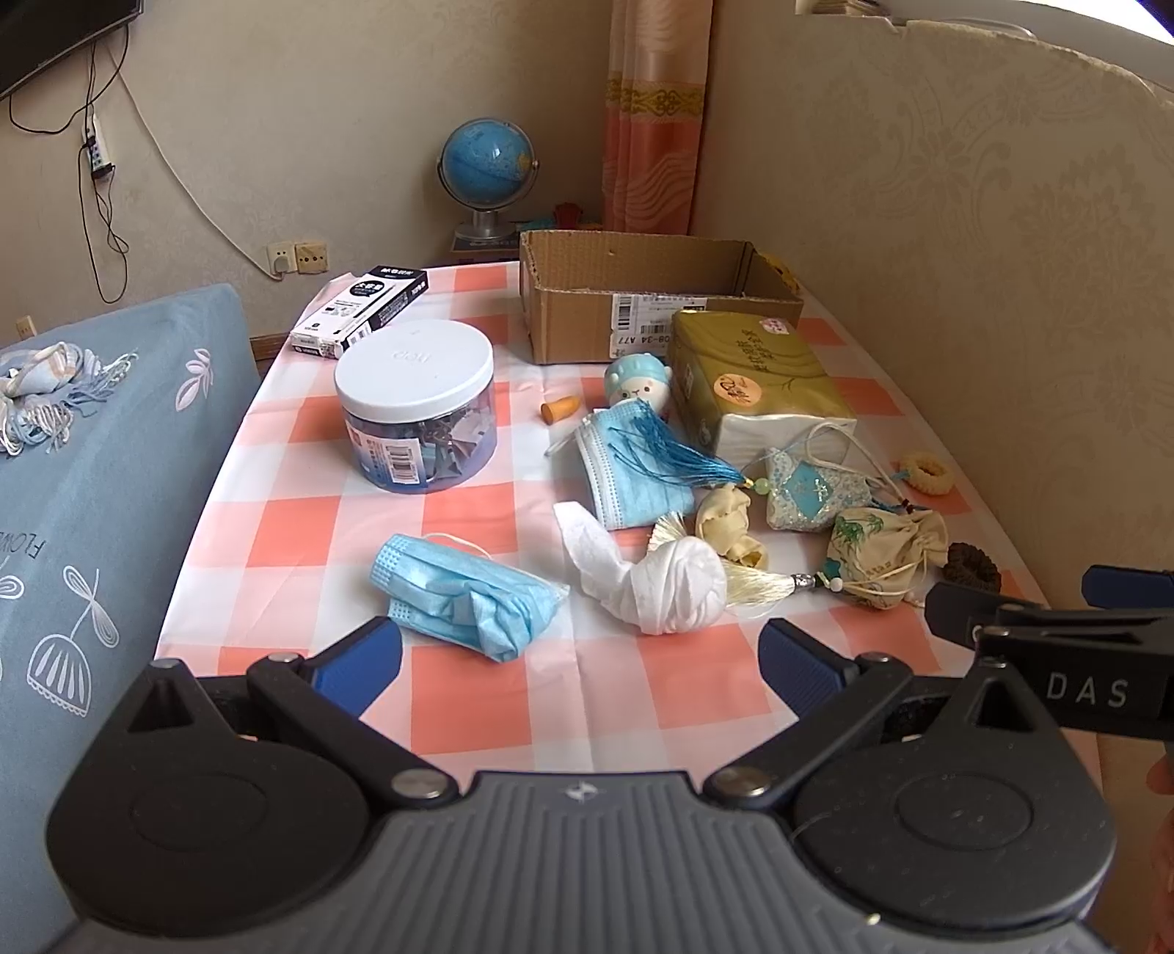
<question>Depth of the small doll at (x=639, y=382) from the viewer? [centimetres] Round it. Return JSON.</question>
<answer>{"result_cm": 36}</answer>
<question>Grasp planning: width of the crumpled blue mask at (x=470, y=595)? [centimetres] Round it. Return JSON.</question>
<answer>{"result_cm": 4}</answer>
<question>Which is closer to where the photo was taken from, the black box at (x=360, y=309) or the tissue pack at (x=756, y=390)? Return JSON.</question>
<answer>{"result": "tissue pack"}</answer>
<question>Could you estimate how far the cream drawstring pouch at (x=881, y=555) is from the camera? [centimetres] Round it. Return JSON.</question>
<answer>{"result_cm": 28}</answer>
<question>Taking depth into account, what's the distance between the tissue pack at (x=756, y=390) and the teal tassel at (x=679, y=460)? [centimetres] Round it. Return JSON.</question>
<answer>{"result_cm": 7}</answer>
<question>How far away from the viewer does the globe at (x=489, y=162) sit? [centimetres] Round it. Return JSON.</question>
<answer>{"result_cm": 98}</answer>
